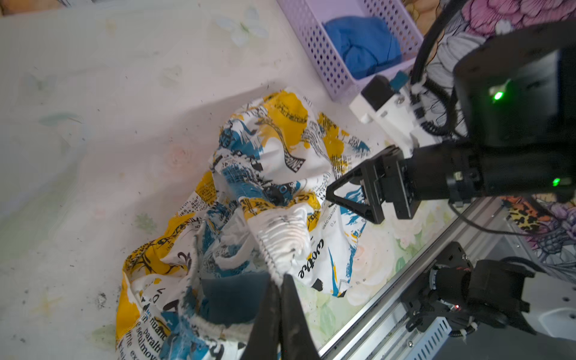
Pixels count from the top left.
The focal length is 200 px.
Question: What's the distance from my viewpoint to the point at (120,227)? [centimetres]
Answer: 30.6 cm

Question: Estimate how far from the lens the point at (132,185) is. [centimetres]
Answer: 32.2 cm

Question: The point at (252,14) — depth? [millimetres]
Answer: 466 mm

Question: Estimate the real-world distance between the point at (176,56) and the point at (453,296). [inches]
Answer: 26.4 in

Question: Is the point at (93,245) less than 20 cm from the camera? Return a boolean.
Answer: false

